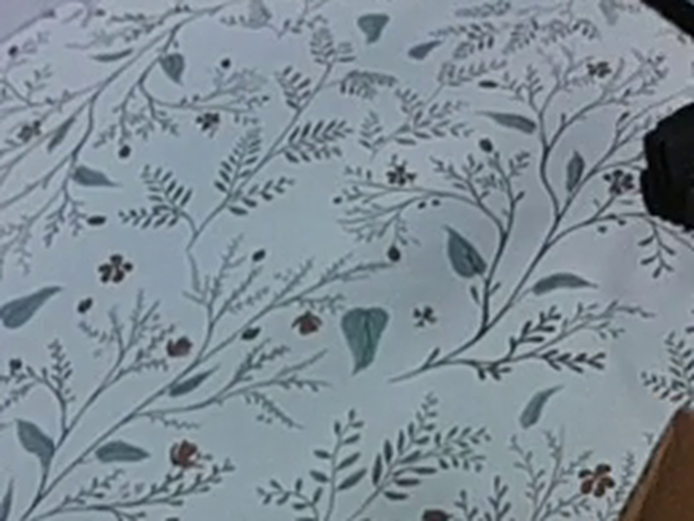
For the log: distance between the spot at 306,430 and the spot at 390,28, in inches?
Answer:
10.6 inches
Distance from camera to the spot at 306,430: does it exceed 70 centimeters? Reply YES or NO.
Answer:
NO
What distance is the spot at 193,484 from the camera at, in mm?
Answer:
344 millimeters
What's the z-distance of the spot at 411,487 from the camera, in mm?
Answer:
334 millimeters
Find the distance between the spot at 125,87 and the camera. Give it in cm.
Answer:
51.7 centimeters
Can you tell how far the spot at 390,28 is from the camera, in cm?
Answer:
52.9 centimeters
